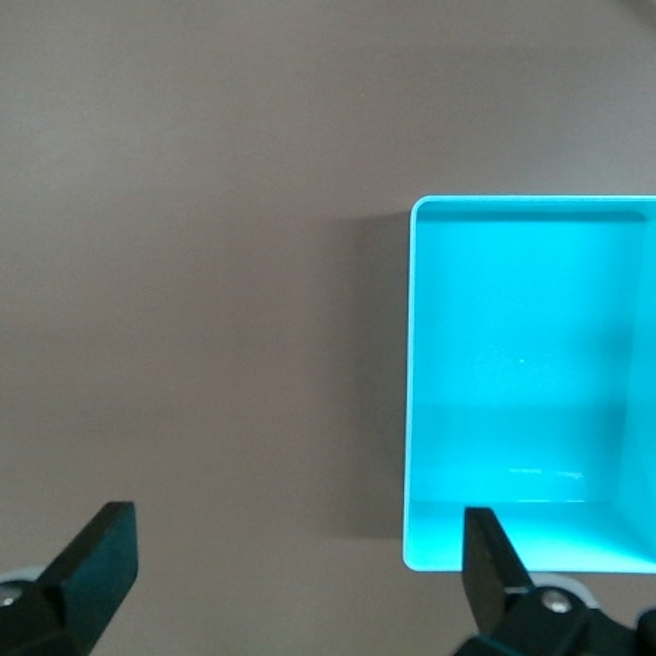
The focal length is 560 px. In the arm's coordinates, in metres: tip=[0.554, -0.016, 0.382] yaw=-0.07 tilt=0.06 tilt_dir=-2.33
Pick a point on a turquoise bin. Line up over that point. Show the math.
Turquoise bin: pixel (560, 310)
Going straight down, the gripper lands at: (340, 311)
Error right in the image ~ 0.215 m
Error up in the image ~ -0.001 m
Image right, in the arm's axes = (cos(yaw), sin(yaw)) = (cos(-0.07), sin(-0.07)) = (0.998, -0.070)
Image up, in the arm's axes = (-sin(yaw), cos(yaw)) = (0.070, 0.998)
Move = error right * image right + error up * image up = 0.215 * (0.998, -0.070) + (-0.001) * (0.070, 0.998) = (0.214, -0.016) m
New position = tip + move = (0.554, -0.016) + (0.214, -0.016) = (0.768, -0.032) m
Length of the move = sqrt(0.214**2 + (-0.016)**2) = 0.215 m
Lined up before moving (within 0.02 m)? 0.215 >= 0.02, so no
